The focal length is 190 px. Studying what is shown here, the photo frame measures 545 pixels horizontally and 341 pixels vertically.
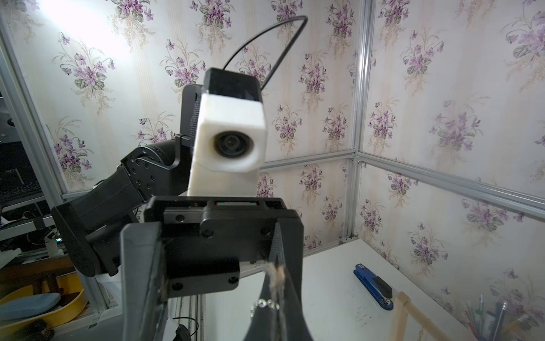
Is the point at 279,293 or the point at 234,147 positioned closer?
the point at 279,293

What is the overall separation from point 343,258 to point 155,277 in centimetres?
83.8

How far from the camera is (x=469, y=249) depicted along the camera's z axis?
0.54 meters

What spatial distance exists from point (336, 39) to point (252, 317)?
2.772 ft

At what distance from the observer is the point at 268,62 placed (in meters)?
0.65

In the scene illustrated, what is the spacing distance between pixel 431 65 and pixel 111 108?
92.4cm

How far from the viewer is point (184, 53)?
0.56 m

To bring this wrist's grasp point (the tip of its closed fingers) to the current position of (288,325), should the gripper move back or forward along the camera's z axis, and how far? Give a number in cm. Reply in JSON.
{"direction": "back", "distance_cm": 3.3}

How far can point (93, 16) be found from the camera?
469mm

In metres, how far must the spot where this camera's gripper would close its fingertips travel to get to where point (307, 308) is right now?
0.64

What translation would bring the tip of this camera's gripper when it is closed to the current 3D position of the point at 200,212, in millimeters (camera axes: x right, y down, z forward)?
(-51, -24, 34)

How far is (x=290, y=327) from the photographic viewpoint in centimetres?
6.1

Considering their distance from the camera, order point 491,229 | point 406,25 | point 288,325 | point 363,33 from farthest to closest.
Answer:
1. point 363,33
2. point 406,25
3. point 491,229
4. point 288,325

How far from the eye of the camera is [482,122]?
48.0 cm

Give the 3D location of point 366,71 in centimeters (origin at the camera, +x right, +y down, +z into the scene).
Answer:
(36.0, -35.7, 75.0)

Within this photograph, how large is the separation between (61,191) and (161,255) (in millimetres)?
681

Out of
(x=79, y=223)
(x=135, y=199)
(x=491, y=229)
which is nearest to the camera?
(x=135, y=199)

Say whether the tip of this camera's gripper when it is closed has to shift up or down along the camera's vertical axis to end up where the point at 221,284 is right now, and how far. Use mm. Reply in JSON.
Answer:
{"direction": "down", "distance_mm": 32}

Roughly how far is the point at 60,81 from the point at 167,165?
53.1cm

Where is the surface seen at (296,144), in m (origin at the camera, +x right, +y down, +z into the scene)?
(0.089, -0.093, 0.767)

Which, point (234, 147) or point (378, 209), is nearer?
point (234, 147)

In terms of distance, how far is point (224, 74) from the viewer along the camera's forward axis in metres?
0.10

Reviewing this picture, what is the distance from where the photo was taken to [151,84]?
547mm

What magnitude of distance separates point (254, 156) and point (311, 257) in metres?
0.79

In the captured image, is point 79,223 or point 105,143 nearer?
point 79,223

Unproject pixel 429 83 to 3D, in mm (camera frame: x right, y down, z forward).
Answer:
(465, -239, 575)

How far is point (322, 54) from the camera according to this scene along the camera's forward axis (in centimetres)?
70.6
